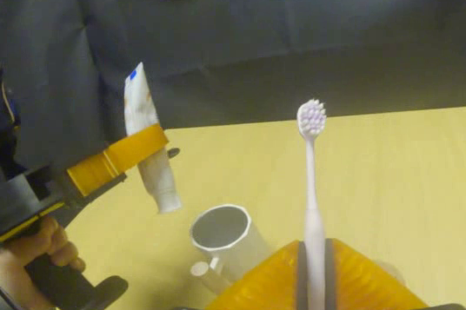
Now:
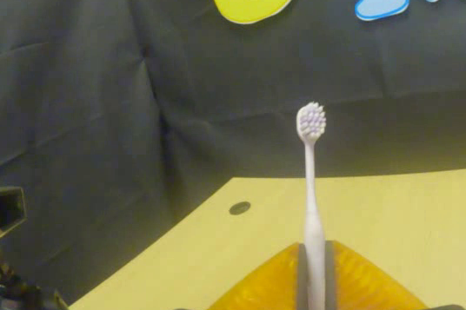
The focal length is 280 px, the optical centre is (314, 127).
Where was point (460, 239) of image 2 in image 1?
[341, 165]
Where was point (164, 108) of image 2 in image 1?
[103, 72]
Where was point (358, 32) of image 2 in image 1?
[270, 1]
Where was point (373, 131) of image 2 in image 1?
[280, 83]
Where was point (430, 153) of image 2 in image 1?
[328, 101]
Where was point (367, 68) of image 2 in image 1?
[275, 30]
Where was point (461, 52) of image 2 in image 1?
[352, 17]
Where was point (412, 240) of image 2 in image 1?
[303, 166]
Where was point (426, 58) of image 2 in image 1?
[323, 22]
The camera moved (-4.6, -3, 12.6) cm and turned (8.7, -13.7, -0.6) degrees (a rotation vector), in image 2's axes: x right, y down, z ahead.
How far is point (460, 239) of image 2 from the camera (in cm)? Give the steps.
In image 1: (341, 165)
Lens distortion: too large to triangulate
Depth: about 33.6 cm
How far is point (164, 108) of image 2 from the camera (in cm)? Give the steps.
In image 1: (103, 72)
Lens distortion: too large to triangulate
Depth: about 99.6 cm
